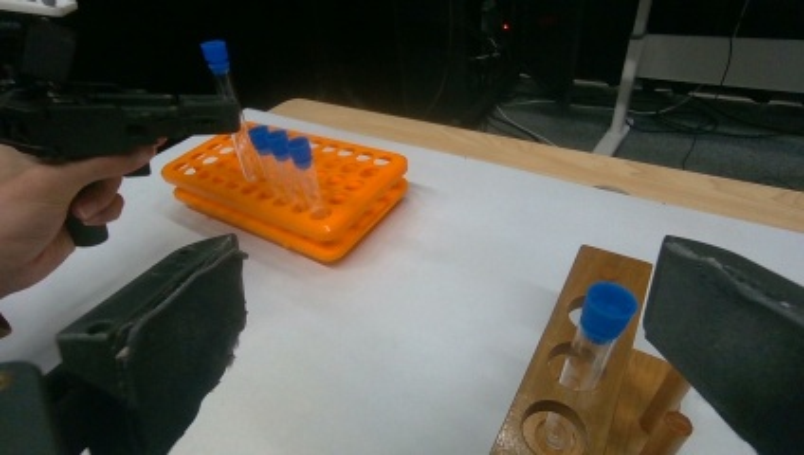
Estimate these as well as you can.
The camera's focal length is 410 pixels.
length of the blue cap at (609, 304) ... 0.9 in
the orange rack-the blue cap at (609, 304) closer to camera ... the blue cap
